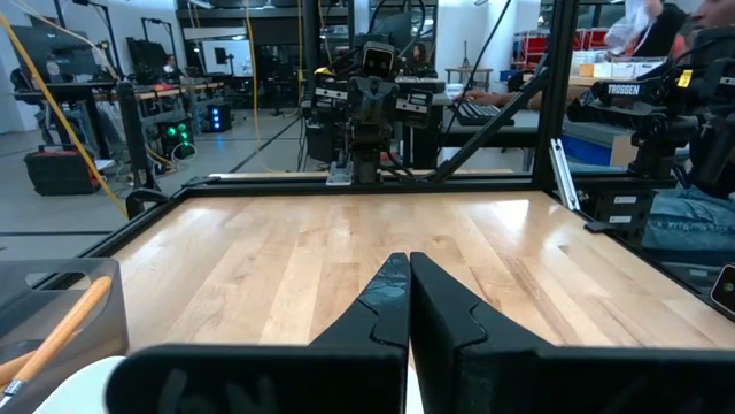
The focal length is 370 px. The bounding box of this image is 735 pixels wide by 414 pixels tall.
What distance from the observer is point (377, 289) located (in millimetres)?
81

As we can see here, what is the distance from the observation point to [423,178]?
2.549 ft

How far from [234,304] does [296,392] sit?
414 mm

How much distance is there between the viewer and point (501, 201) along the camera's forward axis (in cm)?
70.5

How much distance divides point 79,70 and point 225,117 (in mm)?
1510

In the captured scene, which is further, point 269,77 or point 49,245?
point 269,77

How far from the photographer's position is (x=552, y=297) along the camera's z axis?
0.410 meters

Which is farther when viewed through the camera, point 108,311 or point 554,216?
point 554,216

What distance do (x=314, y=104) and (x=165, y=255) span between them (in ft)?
1.019

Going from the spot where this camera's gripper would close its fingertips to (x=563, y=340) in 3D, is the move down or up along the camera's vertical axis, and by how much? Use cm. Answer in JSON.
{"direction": "down", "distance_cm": 10.1}

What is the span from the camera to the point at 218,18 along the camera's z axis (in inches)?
173.33

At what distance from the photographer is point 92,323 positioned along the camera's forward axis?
31.1 centimetres

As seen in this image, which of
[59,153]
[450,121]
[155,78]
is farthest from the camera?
[155,78]

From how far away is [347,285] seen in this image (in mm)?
444

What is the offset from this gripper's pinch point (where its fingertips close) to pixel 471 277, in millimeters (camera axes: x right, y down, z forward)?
(112, 62, 341)

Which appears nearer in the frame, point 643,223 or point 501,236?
point 501,236

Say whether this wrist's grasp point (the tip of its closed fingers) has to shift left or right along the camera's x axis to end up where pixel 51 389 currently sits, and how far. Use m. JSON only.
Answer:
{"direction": "left", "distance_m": 0.248}

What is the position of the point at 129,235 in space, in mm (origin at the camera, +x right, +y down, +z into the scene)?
(-373, 38, 571)

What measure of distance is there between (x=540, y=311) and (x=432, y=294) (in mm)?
357

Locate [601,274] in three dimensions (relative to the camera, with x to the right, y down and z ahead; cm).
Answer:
(28.3, 7.8, 45.4)

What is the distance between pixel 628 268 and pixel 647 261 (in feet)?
0.128

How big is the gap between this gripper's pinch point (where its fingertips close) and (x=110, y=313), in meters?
0.334

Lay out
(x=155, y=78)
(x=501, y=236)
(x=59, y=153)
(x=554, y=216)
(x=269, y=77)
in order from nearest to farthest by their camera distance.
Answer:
1. (x=501, y=236)
2. (x=554, y=216)
3. (x=59, y=153)
4. (x=155, y=78)
5. (x=269, y=77)

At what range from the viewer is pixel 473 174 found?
2.761 feet

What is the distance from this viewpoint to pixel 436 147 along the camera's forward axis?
114.4cm

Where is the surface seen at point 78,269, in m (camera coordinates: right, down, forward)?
(-0.269, 0.054, 0.339)

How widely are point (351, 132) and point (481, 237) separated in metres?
0.319
